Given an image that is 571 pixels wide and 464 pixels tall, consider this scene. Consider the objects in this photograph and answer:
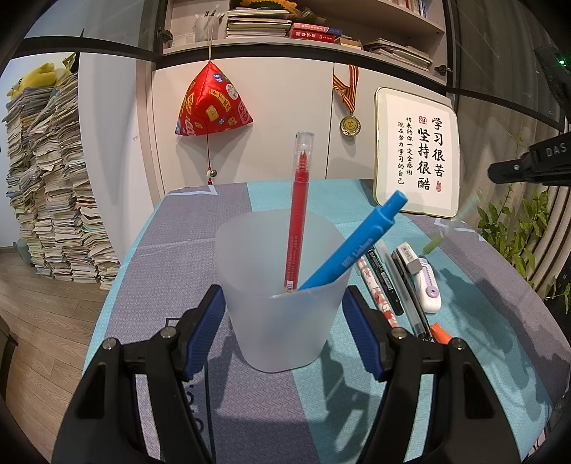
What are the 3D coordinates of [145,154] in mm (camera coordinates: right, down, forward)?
(-393, -218, 490)

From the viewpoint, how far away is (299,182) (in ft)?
0.41

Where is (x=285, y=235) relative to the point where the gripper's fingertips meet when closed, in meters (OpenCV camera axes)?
(0.000, -0.033, 0.011)

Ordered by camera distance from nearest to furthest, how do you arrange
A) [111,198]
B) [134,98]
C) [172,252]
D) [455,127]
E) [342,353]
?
[342,353], [172,252], [455,127], [134,98], [111,198]

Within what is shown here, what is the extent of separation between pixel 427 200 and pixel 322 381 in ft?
1.17

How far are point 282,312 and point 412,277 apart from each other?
0.596 ft

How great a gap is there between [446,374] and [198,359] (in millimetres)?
91

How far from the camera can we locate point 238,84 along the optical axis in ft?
1.55

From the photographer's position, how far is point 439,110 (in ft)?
1.01

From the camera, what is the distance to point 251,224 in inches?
5.00

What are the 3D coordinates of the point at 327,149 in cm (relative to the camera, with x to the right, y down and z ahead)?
(12.2, -25.2, 62.2)

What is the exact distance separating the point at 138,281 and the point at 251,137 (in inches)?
19.44

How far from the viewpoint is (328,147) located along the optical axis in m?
0.62

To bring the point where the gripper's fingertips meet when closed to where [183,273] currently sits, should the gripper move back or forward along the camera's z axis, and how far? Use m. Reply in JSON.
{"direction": "forward", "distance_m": 0.081}

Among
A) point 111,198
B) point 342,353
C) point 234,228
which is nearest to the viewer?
point 234,228

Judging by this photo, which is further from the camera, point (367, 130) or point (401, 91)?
point (367, 130)

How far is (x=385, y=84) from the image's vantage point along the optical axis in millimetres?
520

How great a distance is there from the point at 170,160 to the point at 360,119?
0.58m

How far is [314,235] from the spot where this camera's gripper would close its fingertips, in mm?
38

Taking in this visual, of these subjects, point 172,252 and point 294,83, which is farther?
point 294,83

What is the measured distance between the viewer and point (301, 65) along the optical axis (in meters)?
0.47

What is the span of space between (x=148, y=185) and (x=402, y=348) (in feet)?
2.17

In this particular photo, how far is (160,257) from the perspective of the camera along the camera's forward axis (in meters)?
0.23

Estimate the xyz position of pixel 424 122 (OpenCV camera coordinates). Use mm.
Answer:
(264, -210, 319)

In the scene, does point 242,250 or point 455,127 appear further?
point 455,127

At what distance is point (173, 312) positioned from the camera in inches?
6.66

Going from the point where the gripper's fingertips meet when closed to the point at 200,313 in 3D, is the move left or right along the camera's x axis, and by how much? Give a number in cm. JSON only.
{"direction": "left", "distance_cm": 3.7}
